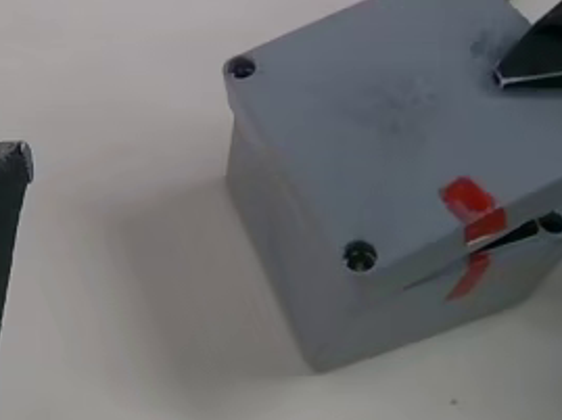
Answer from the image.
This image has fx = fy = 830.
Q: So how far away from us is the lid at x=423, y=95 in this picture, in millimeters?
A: 207 millimeters.
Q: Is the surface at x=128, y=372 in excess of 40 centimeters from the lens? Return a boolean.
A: False
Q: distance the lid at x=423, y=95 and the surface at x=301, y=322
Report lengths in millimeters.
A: 70 millimeters.
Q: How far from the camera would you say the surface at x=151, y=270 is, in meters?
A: 0.241 meters.
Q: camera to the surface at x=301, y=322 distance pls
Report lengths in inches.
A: 9.0 inches.
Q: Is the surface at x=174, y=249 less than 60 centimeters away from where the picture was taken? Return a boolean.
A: True
